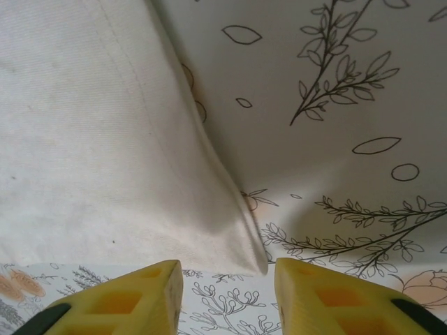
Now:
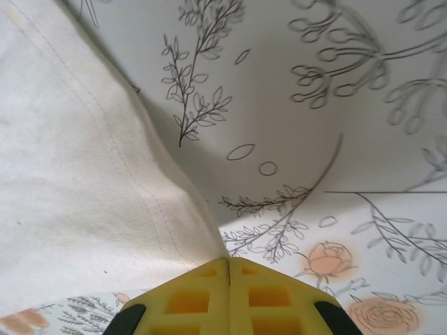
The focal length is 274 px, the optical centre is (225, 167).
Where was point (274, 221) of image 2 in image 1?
[381, 236]
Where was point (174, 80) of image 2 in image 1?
[320, 31]
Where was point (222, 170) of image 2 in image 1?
[338, 164]
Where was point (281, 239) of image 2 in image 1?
[379, 256]
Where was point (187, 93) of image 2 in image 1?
[333, 54]
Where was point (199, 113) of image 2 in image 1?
[339, 84]
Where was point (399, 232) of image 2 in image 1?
out of view
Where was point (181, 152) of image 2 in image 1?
[290, 132]
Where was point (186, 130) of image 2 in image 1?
[309, 105]
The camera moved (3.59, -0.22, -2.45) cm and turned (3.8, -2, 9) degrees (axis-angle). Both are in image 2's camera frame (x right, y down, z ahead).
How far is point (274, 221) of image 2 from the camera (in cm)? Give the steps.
Match in image 1: (381, 236)
Lens distortion: small
Without the rotation = (381, 236) rotated by (-3.8, 2, -9) degrees = (407, 230)
Shift in x = 407 - 274 = 133 px
Pixels from centre = 407 - 225 = 182 px
Depth = (focal length · move right - pixels from centre · move ahead) / shift = (274 · 3.59 - 182 · (-2.45)) / 133 = (983.66 - (-445.9)) / 133 = 1429.56 / 133 = 10.7 cm
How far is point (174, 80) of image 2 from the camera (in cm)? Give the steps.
Match in image 1: (320, 31)
Lens distortion: small
Without the rotation = (320, 31) rotated by (-3.8, 2, -9) degrees = (307, 38)
Shift in x = 307 - 174 = 133 px
Pixels from centre = 307 - 225 = 82 px
Depth = (focal length · move right - pixels from centre · move ahead) / shift = (274 · 3.59 - 82 · (-2.45)) / 133 = (983.66 - (-200.9)) / 133 = 1184.56 / 133 = 8.9 cm
